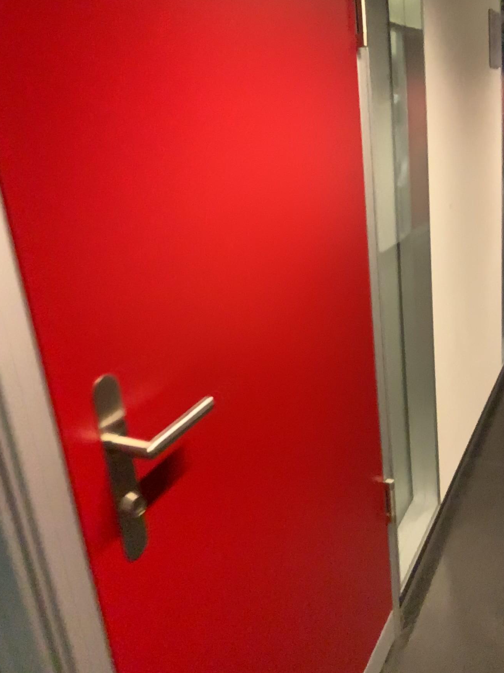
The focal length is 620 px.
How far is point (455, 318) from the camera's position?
238 cm

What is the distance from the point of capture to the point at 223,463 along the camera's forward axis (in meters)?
0.92

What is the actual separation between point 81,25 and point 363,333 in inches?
37.9

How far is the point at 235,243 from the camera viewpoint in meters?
0.91

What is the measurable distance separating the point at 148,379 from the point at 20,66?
0.37 meters

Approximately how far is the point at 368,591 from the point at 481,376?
4.95 ft

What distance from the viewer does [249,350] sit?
97cm

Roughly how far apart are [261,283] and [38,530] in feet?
1.69

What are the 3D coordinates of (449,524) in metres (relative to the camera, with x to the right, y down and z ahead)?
(0.69, 0.65, 2.17)

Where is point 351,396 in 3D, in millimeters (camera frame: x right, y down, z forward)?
(221, 134, 1381)

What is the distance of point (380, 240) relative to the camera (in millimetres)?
1805

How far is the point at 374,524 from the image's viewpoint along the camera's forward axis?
157cm

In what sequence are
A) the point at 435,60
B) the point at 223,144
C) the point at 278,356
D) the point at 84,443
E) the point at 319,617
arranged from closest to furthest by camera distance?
the point at 84,443
the point at 223,144
the point at 278,356
the point at 319,617
the point at 435,60

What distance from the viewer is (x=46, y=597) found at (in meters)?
0.64

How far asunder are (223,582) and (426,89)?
1.51 m

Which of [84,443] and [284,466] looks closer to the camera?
[84,443]

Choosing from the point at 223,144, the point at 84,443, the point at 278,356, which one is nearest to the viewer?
the point at 84,443

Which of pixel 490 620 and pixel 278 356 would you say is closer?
pixel 278 356

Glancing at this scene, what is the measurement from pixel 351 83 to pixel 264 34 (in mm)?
380

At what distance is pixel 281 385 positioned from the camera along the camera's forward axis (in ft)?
3.52

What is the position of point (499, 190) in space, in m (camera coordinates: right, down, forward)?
(1.10, -0.65, 2.75)

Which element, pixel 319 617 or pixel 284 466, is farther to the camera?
pixel 319 617

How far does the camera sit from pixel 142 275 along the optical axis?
74 cm
